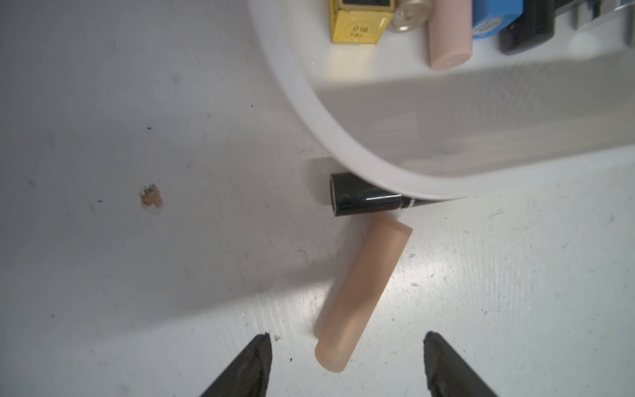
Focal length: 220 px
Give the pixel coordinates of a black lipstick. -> x=364, y=199
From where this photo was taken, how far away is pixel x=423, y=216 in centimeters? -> 13.9 centimetres
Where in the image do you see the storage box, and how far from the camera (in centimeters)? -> x=446, y=137, 13.0 centimetres
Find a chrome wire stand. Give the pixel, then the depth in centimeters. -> not visible
